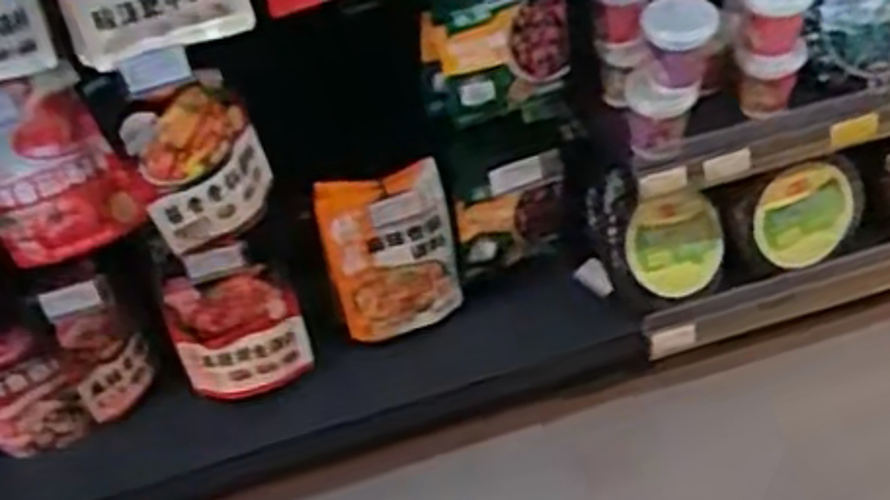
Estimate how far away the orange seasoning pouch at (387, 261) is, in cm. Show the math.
Edges: (369, 179), (404, 336)
Actual span: about 22.8 cm
Apparent span = sqrt((404 - 369)^2 + (336 - 179)^2) = 161 px
Focal length: about 1110 px
Depth = focal length * actual span / apparent span = 1110 * 22.8 / 161 = 157.2 cm
